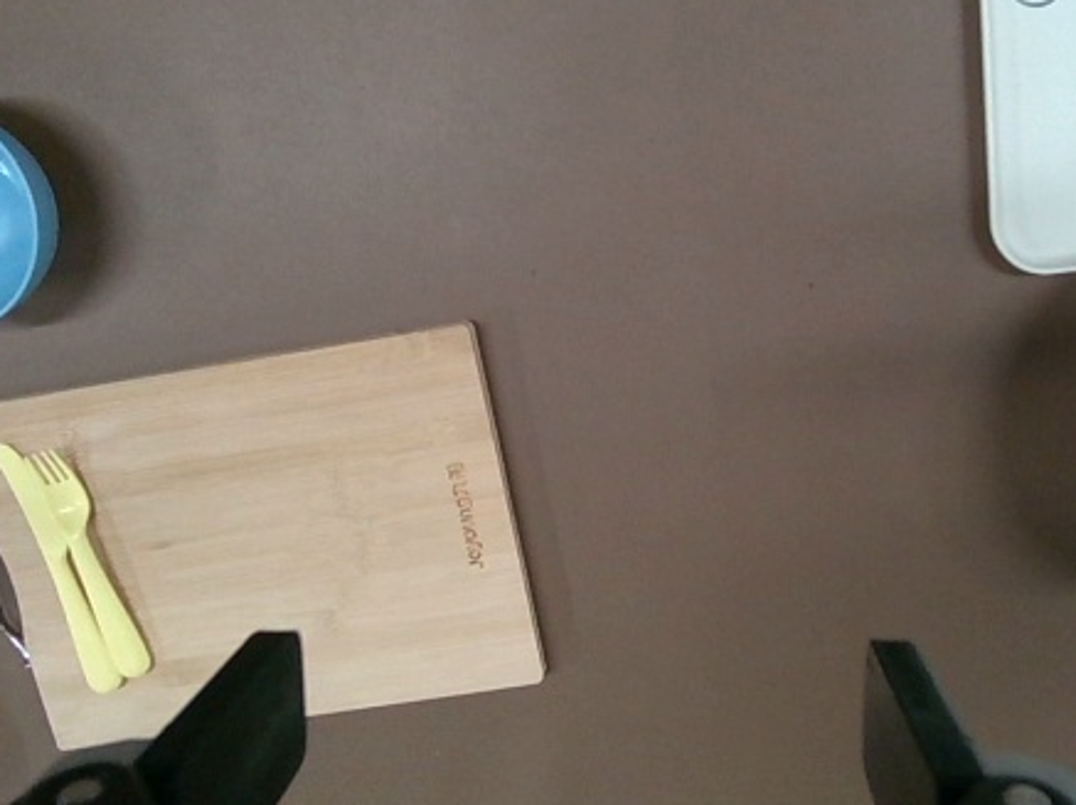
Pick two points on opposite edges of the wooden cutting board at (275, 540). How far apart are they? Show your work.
Physical span ≈ 32.4 cm
Edge pixels: (13, 584), (509, 501)
Span in the image = √((509 - 13)² + (584 - 501)²) = 503 px
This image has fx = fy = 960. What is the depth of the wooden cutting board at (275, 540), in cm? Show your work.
Distance = focal length · physical span / span in the image = 960 · 32.4 / 503 = 61.8 cm
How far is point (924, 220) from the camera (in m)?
0.569
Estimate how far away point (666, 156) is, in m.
0.563
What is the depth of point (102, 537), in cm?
59.5
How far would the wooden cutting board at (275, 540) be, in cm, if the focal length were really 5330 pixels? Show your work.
Distance = focal length · physical span / span in the image = 5330 · 32.4 / 503 = 343.3 cm
